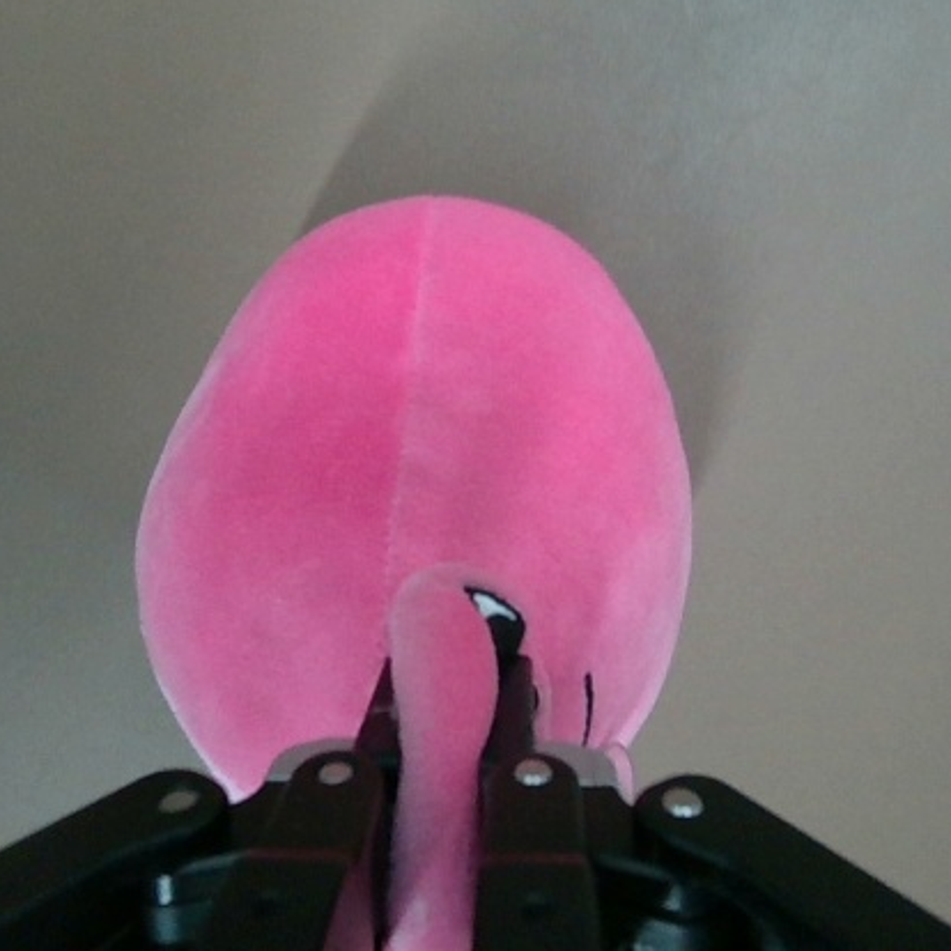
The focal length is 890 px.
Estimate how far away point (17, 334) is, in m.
0.308
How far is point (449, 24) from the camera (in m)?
0.270
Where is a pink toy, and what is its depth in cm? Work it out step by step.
Location: (428, 412)
Edges: (204, 373), (642, 720)
Size in the image = sqrt((642 - 204)^2 + (720 - 373)^2) = 559 px
Real size: about 12.0 cm
Distance = focal length * real size / size in the image = 890 * 12.0 / 559 = 19.1 cm
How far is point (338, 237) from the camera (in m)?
0.201
